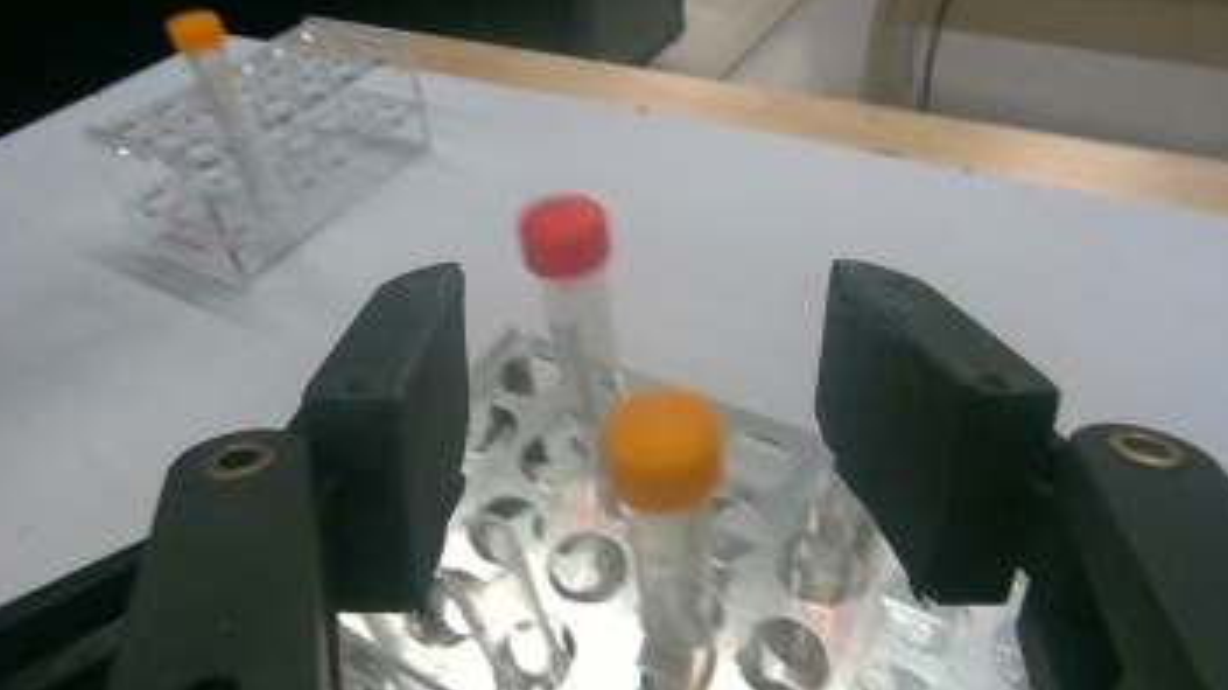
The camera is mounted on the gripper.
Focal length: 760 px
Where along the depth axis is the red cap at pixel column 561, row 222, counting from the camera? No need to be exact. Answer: It's roughly 174 mm from the lens.
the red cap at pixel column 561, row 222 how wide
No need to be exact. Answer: Something like 19 mm.
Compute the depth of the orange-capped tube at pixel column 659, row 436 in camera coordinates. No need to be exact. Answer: Close to 130 mm.
